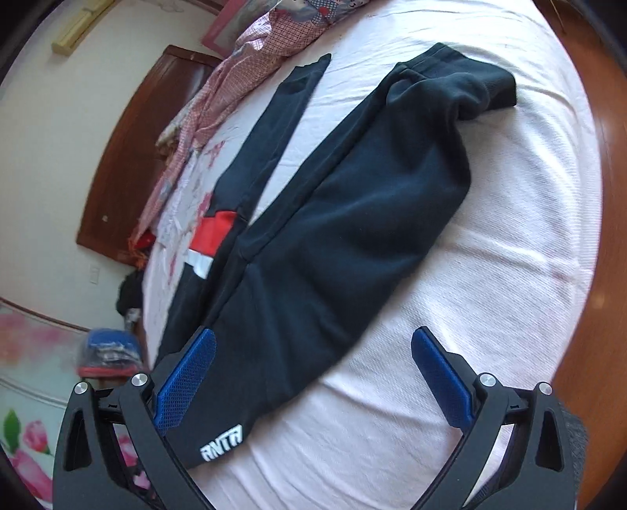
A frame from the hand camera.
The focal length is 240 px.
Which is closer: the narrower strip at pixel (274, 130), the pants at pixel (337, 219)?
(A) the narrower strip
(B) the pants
(B)

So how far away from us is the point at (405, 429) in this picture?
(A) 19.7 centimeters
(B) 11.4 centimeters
(B)

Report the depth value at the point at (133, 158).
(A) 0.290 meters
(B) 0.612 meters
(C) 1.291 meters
(C)

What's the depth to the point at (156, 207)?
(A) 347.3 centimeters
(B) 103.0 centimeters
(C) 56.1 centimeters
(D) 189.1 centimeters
(B)

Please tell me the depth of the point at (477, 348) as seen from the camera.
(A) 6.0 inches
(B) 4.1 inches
(B)

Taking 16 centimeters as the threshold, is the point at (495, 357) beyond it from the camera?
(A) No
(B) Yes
(A)

